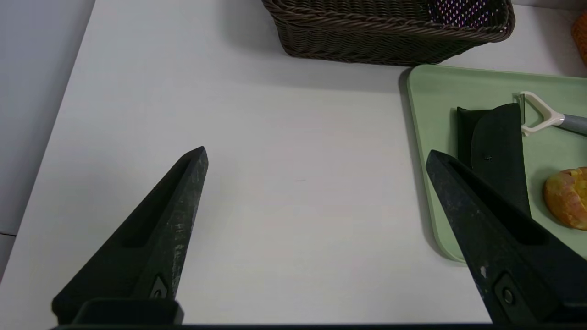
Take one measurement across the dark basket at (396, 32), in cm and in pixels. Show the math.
Real size ≈ 26.5 cm
Edge pixels: (278, 33), (511, 33)
Size in pixels = 511 - 278 = 233 px
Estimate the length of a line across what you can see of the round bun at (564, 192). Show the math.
Real size ≈ 6.4 cm
Edge pixels: (564, 170), (564, 223)
Size in pixels = 223 - 170 = 53 px
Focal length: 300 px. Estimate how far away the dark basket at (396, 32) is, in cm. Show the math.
Depth = focal length × real size / size in pixels = 300 × 26.5 / 233 = 34.1 cm
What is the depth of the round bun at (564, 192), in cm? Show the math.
Depth = focal length × real size / size in pixels = 300 × 6.4 / 53 = 36.2 cm
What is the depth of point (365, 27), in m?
0.308
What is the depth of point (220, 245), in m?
0.299
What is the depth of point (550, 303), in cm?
6.4
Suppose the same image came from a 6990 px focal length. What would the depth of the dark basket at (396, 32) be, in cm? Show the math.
Depth = focal length × real size / size in pixels = 6990 × 26.5 / 233 = 795.0 cm
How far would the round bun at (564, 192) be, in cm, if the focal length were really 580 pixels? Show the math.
Depth = focal length × real size / size in pixels = 580 × 6.4 / 53 = 70.0 cm
